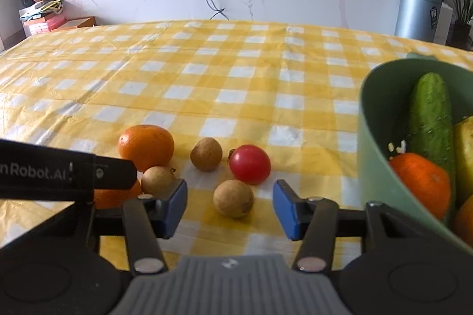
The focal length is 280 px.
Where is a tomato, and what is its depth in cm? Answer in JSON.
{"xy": [248, 161], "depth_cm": 20.0}
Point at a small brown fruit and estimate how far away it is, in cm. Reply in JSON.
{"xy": [232, 196], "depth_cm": 17.2}
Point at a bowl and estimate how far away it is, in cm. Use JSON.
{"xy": [386, 88], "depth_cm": 18.4}
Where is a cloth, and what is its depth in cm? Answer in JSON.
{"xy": [279, 88], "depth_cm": 31.3}
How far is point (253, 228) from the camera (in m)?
0.176
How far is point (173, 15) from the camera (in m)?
1.720
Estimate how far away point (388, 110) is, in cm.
19.1
